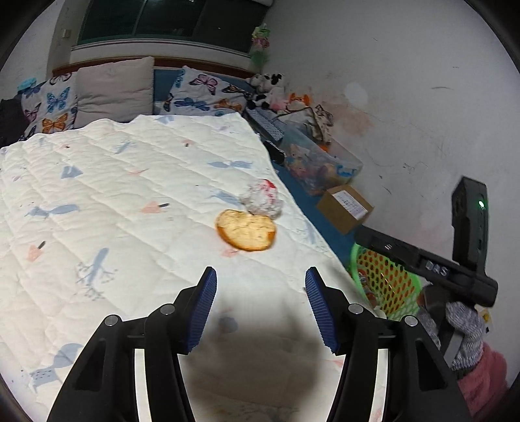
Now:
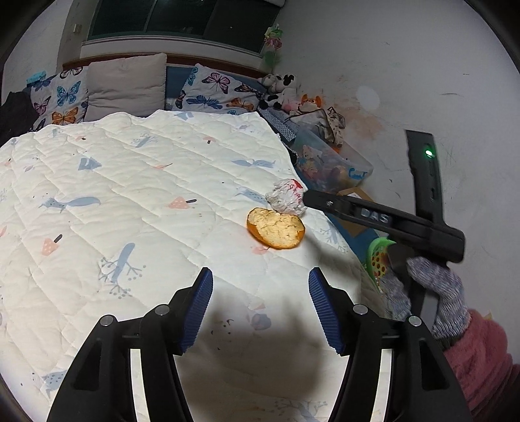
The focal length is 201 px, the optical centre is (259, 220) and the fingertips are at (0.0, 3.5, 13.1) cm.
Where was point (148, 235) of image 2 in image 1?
[122, 240]
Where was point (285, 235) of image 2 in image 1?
[257, 236]
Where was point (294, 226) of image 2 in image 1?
[266, 227]
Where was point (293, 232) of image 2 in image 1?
[265, 234]
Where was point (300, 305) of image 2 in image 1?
[270, 308]
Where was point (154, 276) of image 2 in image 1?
[125, 279]
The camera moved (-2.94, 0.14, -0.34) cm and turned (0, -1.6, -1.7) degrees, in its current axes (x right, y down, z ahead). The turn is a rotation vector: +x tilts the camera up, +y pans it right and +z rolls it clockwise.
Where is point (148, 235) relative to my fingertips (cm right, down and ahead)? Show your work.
Match in image 1: (122, 240)
Lens distortion: too large to triangulate
Depth by eye ≈ 19.1 cm
Right of the camera ≈ -11.9 cm
Down from the camera ≈ 1.6 cm
Offset = (right, down, depth) − fingertips = (-11.9, 1.6, 19.1) − (0.0, 3.5, 13.1) = (-11.9, -1.9, 6.0) cm
Would the fingertips close on that exact spot? no
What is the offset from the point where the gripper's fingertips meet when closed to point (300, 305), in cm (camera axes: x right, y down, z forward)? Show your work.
Match in image 1: (270, 308)
Lens distortion: too large to triangulate
Depth by eye ≈ 19.8 cm
Right of the camera ≈ 4.4 cm
Down from the camera ≈ 9.1 cm
Offset = (right, down, depth) − fingertips = (4.4, 9.1, 19.8) − (0.0, 3.5, 13.1) = (4.4, 5.6, 6.7) cm
Would the fingertips close on that exact spot? no
